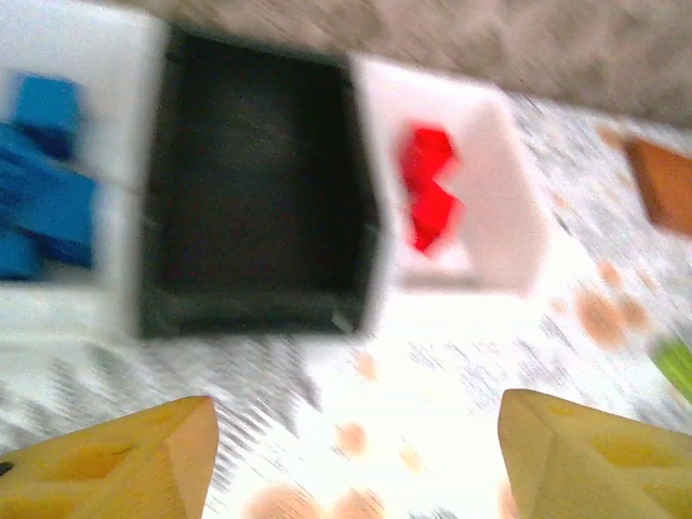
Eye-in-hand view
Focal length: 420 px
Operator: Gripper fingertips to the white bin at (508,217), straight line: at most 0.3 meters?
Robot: yes
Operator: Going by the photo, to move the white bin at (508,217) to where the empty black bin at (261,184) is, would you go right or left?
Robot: left
